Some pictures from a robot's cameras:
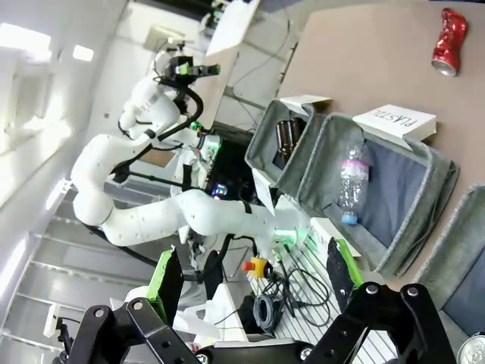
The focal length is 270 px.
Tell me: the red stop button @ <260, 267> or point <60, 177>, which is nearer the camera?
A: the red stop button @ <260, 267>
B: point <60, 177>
A: the red stop button @ <260, 267>
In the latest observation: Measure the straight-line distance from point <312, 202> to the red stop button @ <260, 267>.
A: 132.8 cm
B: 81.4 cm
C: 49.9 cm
C: 49.9 cm
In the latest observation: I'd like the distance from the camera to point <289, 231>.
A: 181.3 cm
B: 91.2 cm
B: 91.2 cm
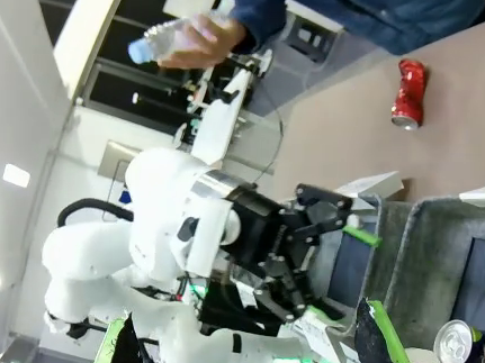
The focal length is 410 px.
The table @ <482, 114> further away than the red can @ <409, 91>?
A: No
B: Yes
A: No
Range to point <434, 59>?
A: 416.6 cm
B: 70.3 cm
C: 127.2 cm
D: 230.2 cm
B: 70.3 cm
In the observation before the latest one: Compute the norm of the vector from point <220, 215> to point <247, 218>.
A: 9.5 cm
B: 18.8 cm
A: 9.5 cm
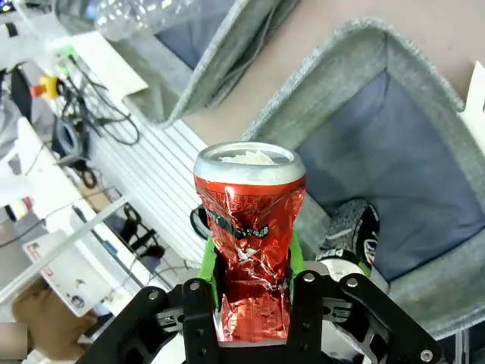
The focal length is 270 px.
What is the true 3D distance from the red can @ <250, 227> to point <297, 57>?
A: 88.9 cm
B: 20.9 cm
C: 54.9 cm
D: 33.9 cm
B: 20.9 cm
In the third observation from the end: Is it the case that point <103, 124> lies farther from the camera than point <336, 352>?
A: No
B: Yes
B: Yes
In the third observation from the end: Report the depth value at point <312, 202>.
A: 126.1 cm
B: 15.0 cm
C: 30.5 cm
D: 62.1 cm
D: 62.1 cm
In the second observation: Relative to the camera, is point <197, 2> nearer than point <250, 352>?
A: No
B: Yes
A: No
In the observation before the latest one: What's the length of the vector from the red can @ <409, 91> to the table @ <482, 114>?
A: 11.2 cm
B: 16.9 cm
B: 16.9 cm
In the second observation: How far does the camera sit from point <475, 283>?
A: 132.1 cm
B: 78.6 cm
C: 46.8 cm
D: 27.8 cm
C: 46.8 cm
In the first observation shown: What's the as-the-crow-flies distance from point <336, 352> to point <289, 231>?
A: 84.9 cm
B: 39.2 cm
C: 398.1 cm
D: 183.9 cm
A: 84.9 cm
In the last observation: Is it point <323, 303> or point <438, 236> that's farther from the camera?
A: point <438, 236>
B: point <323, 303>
A: point <438, 236>
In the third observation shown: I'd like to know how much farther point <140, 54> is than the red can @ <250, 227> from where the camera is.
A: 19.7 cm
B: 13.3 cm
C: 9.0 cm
A: 19.7 cm
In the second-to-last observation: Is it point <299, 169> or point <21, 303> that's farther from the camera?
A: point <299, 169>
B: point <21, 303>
B: point <21, 303>
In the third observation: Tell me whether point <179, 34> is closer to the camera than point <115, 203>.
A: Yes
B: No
A: Yes
